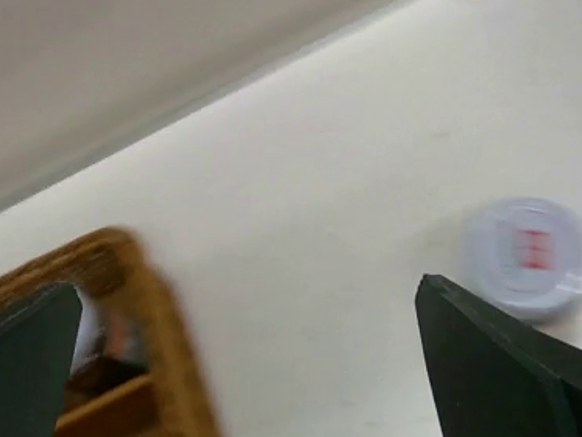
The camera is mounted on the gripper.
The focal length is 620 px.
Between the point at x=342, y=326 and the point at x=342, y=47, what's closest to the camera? The point at x=342, y=326
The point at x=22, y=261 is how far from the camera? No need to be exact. 544 mm
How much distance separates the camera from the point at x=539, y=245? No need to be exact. 305 mm
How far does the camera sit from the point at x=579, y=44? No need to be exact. 466 mm
